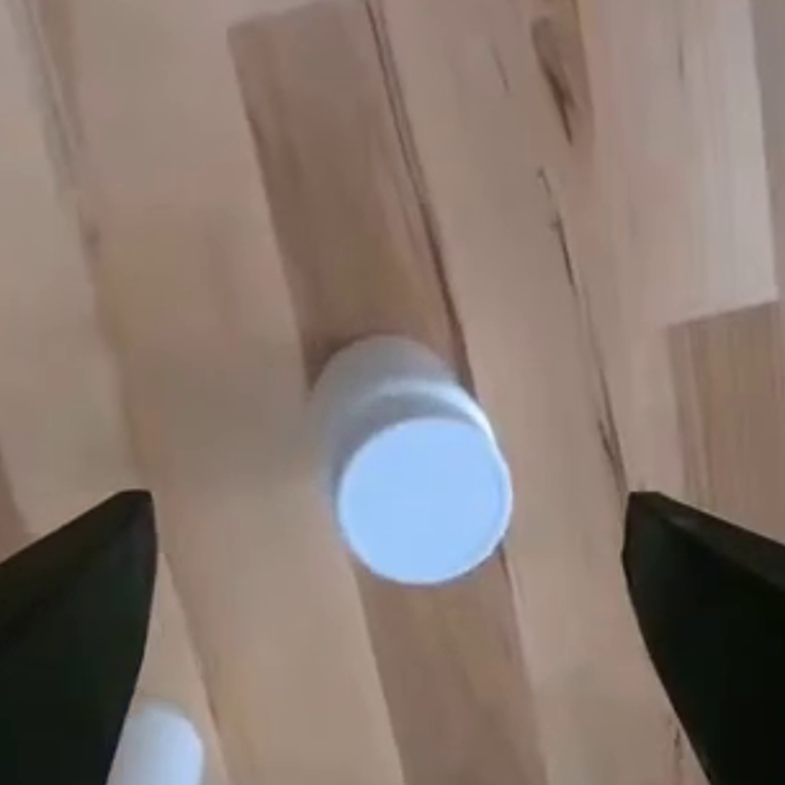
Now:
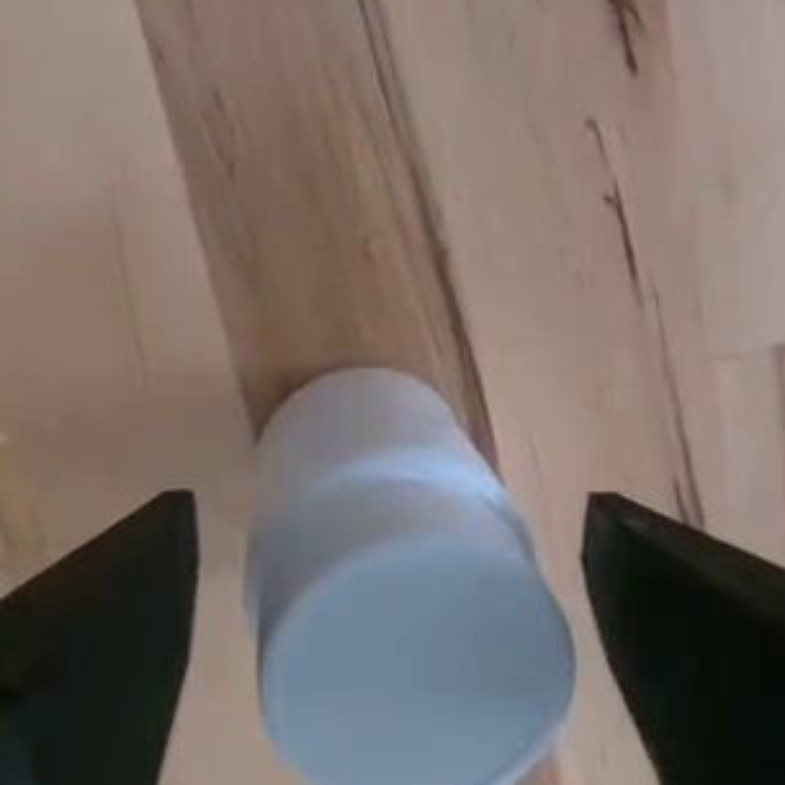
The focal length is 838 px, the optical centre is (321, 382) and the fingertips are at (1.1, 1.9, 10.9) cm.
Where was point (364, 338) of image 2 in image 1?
[386, 315]
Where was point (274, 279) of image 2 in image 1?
[326, 274]
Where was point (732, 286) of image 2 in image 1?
[638, 285]
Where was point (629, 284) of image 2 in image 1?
[567, 282]
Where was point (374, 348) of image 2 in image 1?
[393, 322]
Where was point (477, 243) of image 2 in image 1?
[465, 253]
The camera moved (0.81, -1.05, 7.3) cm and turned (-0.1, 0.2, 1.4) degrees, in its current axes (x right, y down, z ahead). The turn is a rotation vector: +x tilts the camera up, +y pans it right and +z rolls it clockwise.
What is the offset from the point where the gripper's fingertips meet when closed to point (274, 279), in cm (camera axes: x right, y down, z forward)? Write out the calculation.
Same point in image 1: (326, 274)
Lens distortion: small
With the camera's turn undone = (326, 274) rotated by (0.1, -0.2, -1.4) degrees = (320, 272)
Disparity in x = 320 - 274 = 46 px
Pixels from centre = 320 - 321 = -1 px
Depth = (focal length × move right - pixels from centre × move ahead) / disparity = (838 × 0.81 - (-1) × 7.3) / 46 = (678.78 - (-7.3)) / 46 = 686.08 / 46 = 14.9 cm
Right of the camera = (x - centre x) × depth / focal length = (274 - 321) × 14.9 / 838 = -0.8 cm
Down from the camera = (y - centre y) × depth / focal length = (279 - 382) × 14.9 / 838 = -1.8 cm
From the fingertips = (right, down, depth) - fingertips = (-0.8, -1.8, 14.9) - (1.1, 1.9, 10.9) = (-1.9, -3.7, 4.0) cm
Is that point where the fingertips would close? no
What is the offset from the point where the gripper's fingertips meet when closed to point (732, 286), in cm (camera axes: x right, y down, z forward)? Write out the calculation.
Same point in image 1: (638, 285)
Lens distortion: small
With the camera's turn undone = (638, 285) rotated by (0.1, -0.2, -1.4) degrees = (632, 276)
Disparity in x = 632 - 732 = -100 px
Pixels from centre = 632 - 321 = 311 px
Depth = (focal length × move right - pixels from centre × move ahead) / disparity = (838 × 0.81 - 311 × 7.3) / (-100) = (678.78 - 2270.3) / (-100) = -1591.52 / (-100) = 15.9 cm
Right of the camera = (x - centre x) × depth / focal length = (732 - 321) × 15.9 / 838 = 7.8 cm
Down from the camera = (y - centre y) × depth / focal length = (286 - 382) × 15.9 / 838 = -1.8 cm
From the fingertips = (right, down, depth) - fingertips = (7.8, -1.8, 15.9) - (1.1, 1.9, 10.9) = (6.7, -3.7, 5.0) cm
Is that point where the fingertips would close? no
